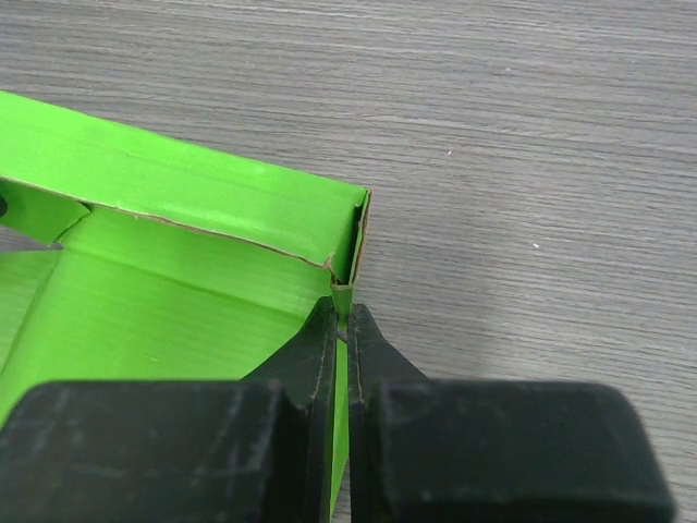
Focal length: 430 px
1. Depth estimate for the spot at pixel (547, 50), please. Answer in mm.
Approx. 191 millimetres
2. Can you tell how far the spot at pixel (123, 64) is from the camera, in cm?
Approx. 20.1 centimetres
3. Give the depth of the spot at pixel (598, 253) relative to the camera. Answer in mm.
Approx. 171 millimetres
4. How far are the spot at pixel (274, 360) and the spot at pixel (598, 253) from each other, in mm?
Approx. 142 millimetres
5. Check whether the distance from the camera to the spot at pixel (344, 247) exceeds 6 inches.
No
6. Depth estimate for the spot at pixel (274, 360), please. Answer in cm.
Approx. 9.2 centimetres
